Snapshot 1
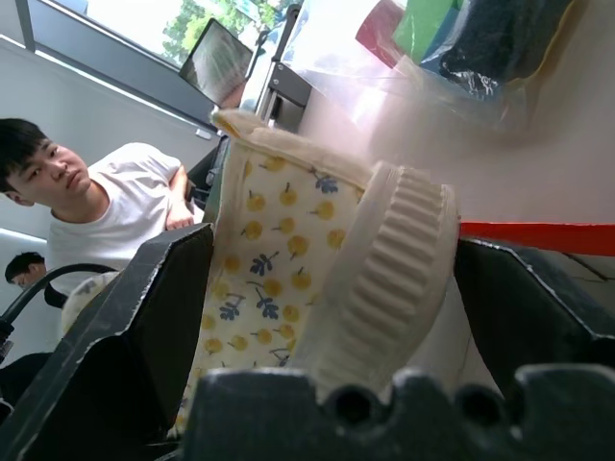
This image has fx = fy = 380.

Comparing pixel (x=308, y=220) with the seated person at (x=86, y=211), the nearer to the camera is pixel (x=308, y=220).
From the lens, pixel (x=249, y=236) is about 4.2 inches away.
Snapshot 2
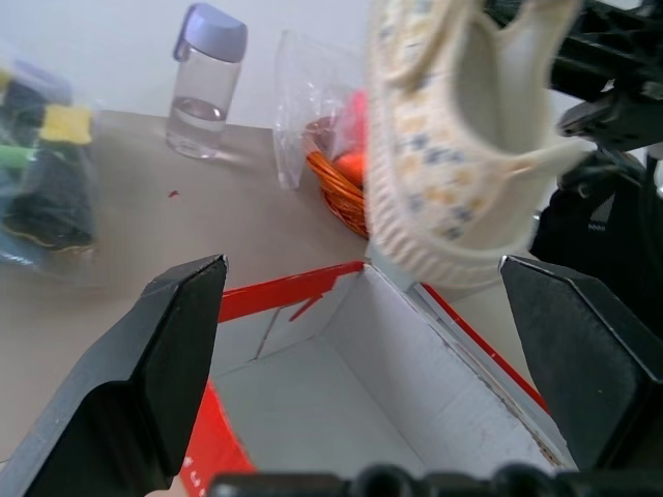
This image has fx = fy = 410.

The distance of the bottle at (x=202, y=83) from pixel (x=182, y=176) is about 3.9 inches.
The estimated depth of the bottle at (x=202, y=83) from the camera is 16.5 inches.
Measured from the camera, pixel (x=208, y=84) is 16.5 inches away.
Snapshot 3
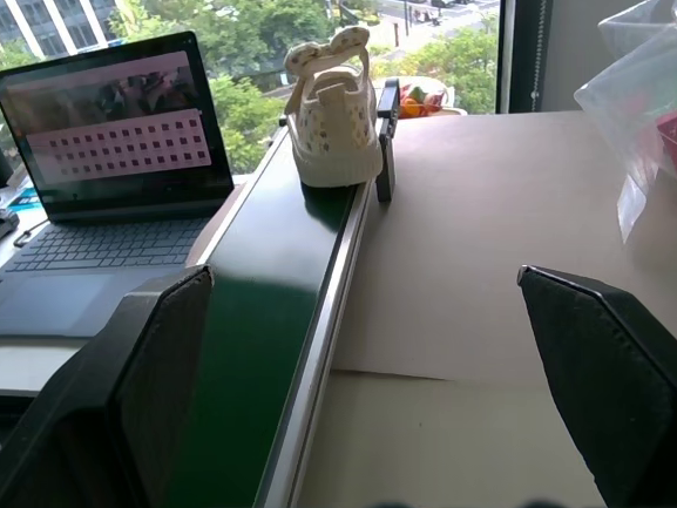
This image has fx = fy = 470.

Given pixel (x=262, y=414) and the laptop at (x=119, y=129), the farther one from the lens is the laptop at (x=119, y=129).
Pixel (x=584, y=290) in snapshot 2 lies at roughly 3.0 inches from the camera.
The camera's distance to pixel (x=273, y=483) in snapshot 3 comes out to 6.8 inches.
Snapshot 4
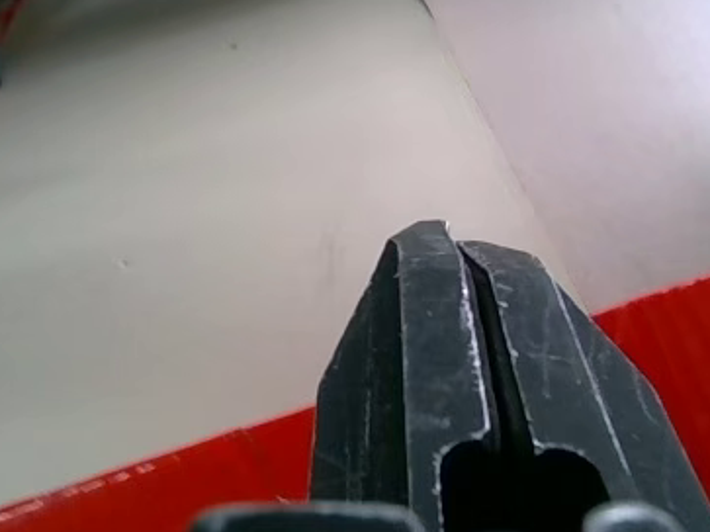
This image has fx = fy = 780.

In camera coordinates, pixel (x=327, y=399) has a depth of 2.9 inches.
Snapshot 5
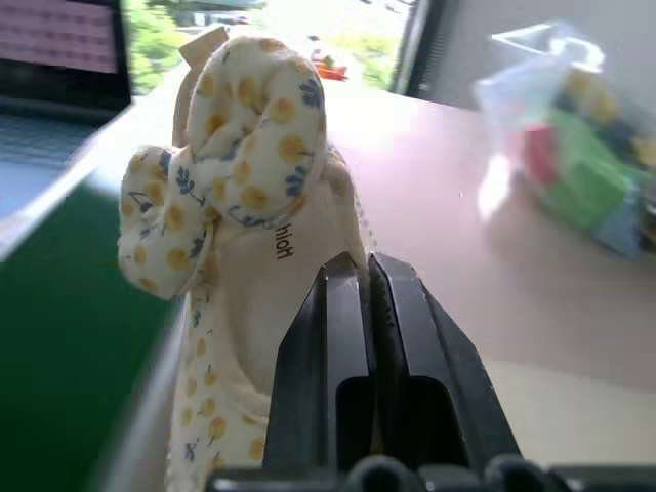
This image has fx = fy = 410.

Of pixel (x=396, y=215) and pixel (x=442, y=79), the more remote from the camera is pixel (x=442, y=79).
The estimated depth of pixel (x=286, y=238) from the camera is 4.5 inches.
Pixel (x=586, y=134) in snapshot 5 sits 13.7 inches from the camera.
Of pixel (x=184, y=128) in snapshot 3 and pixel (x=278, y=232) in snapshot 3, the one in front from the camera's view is pixel (x=278, y=232) in snapshot 3.
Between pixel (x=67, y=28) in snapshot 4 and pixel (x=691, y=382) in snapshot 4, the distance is 14.7 inches.
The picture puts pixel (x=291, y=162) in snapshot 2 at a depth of 19.2 inches.
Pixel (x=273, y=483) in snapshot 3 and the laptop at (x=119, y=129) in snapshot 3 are 22.6 inches apart.
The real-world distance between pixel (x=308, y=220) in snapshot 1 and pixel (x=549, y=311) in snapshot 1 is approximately 2.3 inches.
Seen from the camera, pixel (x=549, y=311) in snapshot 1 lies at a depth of 2.5 inches.
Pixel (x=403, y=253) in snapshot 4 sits 3.3 inches from the camera.
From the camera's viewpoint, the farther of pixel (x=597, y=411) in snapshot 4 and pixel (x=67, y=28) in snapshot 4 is pixel (x=67, y=28) in snapshot 4.
